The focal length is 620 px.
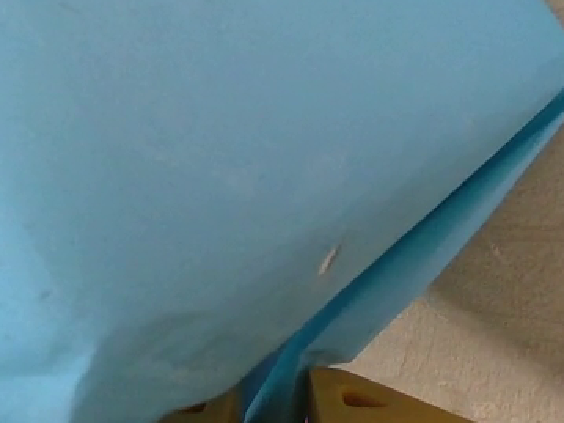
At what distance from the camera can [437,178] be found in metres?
0.07

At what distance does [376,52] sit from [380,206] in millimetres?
16

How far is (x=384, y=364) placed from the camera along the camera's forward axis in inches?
4.86

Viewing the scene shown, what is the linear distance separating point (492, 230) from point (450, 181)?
0.03 meters

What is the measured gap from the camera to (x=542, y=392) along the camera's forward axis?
0.10 meters

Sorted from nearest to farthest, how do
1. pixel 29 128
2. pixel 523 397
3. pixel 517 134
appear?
pixel 29 128 < pixel 517 134 < pixel 523 397

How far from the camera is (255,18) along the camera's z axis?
60mm

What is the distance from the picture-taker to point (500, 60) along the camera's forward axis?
0.224ft

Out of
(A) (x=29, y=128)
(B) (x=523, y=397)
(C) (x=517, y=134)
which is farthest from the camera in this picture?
(B) (x=523, y=397)

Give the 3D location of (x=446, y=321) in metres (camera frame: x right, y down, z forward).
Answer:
(0.029, 0.019, 0.109)

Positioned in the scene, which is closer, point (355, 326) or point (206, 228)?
point (206, 228)

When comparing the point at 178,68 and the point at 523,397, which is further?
the point at 523,397

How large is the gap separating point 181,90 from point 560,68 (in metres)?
0.04

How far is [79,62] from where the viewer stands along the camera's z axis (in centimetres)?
5.4

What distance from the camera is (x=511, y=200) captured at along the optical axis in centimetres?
9.2

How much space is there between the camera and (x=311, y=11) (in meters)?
0.06

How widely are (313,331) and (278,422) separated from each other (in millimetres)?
16

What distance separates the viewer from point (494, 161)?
7.8cm

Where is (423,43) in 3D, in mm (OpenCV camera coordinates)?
(15, -18, 65)

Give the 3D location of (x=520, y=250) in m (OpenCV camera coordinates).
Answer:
(0.036, 0.006, 0.094)

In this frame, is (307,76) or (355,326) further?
(355,326)

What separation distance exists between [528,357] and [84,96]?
0.08 m

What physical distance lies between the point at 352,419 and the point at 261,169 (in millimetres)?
36
